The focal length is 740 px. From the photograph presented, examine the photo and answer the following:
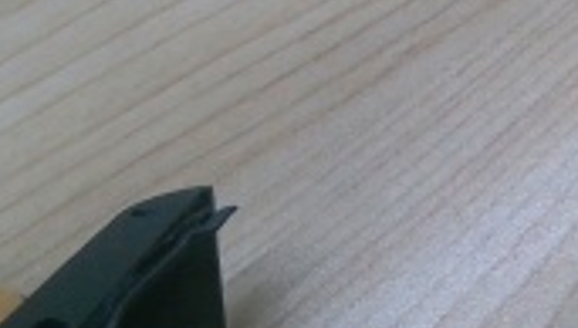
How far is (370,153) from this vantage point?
11.9cm

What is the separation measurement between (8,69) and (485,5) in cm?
8.5

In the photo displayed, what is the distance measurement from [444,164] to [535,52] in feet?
0.090

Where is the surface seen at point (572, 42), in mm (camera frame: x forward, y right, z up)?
(123, 50, 21)

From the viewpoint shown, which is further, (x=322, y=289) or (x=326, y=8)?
(x=326, y=8)

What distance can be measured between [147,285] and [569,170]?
7.0 centimetres

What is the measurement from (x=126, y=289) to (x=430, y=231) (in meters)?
0.052

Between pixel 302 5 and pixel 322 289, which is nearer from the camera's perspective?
pixel 322 289

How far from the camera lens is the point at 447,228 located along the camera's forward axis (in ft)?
0.362

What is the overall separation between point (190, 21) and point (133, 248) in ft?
0.225

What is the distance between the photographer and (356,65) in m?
0.128

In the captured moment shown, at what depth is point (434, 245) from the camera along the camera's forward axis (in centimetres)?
10.9

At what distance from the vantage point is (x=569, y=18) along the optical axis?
126 mm

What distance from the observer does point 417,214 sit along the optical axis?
112 mm

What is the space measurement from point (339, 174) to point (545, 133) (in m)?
0.034

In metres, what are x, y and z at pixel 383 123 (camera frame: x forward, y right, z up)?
(0.121, 0.016, 0.007)

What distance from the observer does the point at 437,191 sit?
114 millimetres

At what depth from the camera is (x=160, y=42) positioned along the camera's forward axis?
0.137 m

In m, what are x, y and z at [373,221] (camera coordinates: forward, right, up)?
(0.113, 0.013, -0.009)

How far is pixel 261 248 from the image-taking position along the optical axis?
0.114 meters
